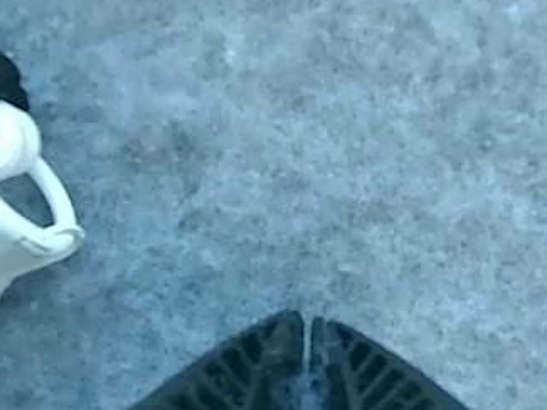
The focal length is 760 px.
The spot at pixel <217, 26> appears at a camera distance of 13.3 cm.
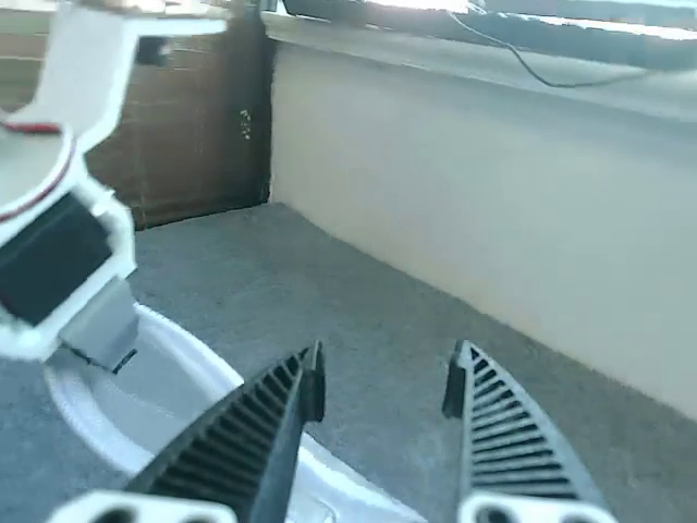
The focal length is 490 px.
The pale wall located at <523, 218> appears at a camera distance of 49.1 cm.
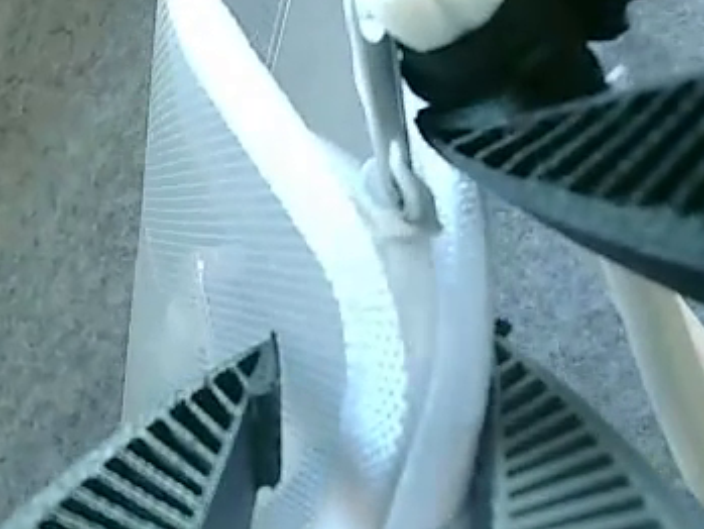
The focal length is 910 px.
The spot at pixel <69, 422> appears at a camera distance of 34.0 cm.
